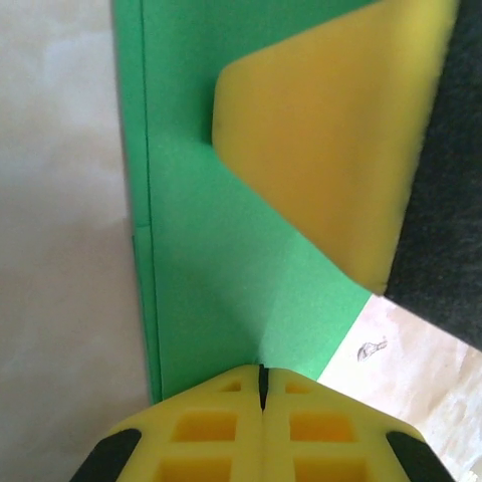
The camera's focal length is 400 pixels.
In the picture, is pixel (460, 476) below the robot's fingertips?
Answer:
yes
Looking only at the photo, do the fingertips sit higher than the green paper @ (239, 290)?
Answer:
no
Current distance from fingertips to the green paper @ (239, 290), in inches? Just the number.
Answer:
1.0
